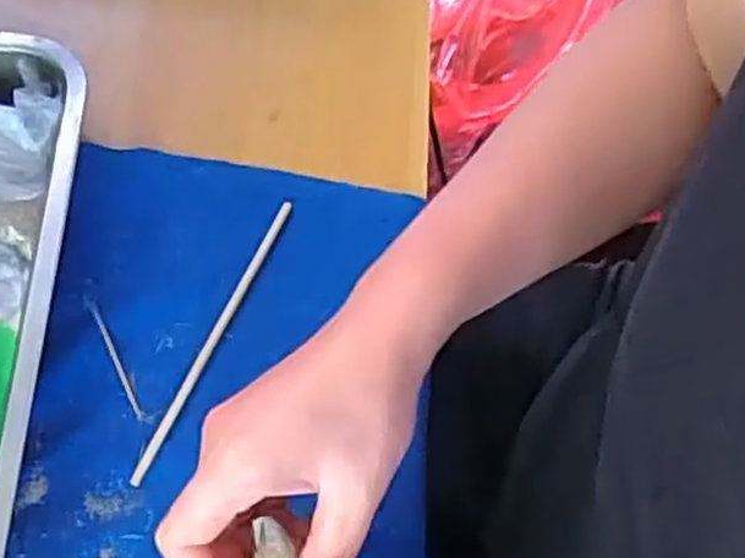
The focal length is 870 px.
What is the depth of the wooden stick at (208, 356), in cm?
42.4
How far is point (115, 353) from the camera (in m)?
0.413
